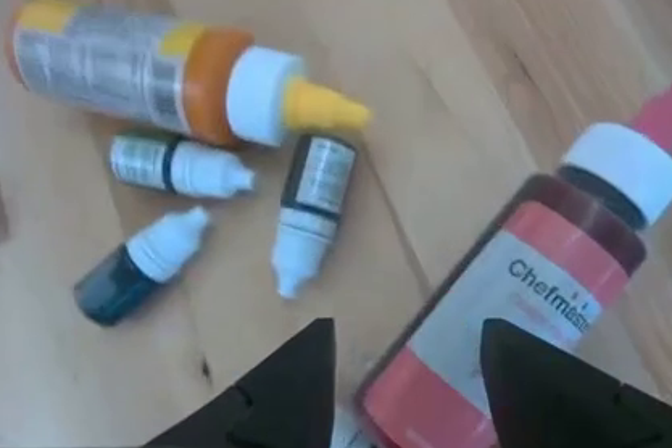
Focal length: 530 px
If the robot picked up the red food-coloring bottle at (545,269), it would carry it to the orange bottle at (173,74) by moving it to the left in the frame.
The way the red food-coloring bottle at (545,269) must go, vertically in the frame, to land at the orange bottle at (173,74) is up.
